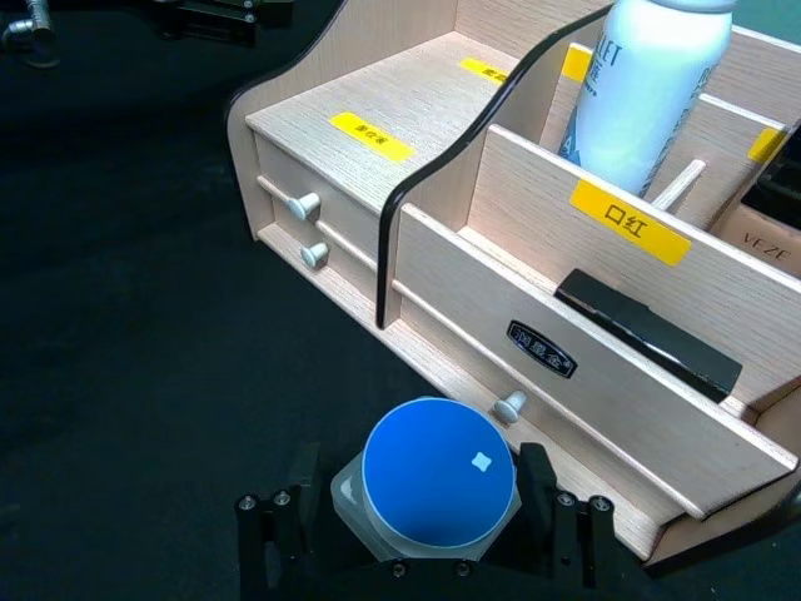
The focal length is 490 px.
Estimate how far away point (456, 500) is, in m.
0.166
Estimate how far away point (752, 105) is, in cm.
24.2
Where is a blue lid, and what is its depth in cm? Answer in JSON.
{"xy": [434, 482], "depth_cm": 17.0}
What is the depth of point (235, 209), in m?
0.332
